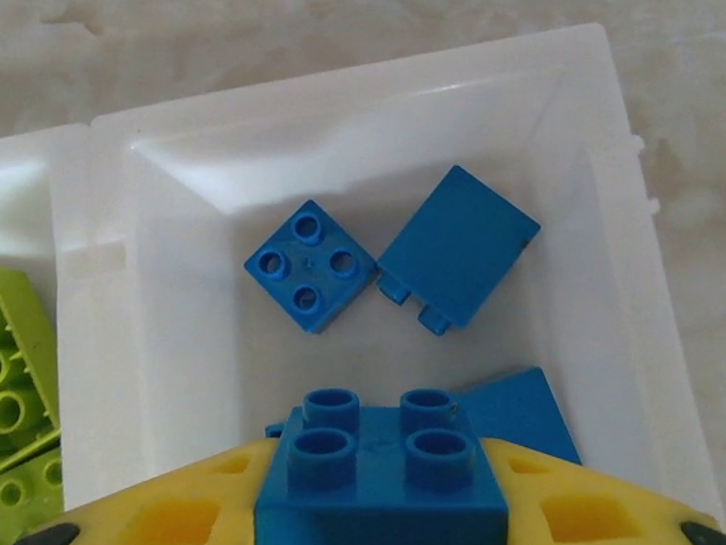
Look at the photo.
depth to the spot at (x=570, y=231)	135mm.
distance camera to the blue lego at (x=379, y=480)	71mm.
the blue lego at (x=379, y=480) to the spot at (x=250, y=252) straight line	132mm.
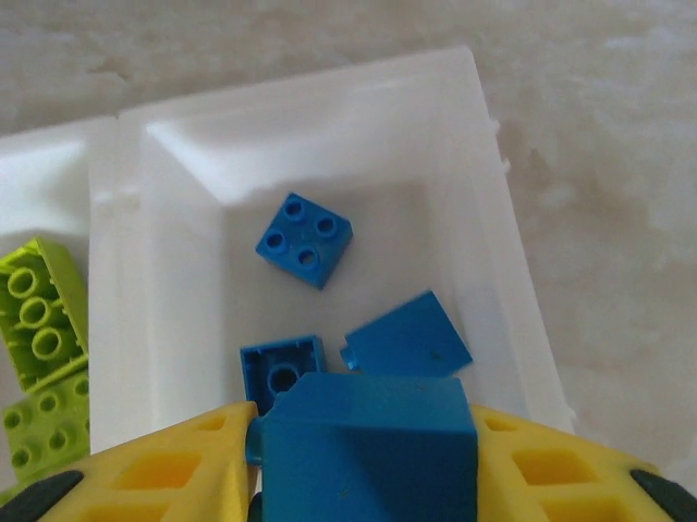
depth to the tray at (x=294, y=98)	139mm.
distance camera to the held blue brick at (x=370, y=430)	68mm.
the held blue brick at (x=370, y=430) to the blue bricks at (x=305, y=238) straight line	125mm.
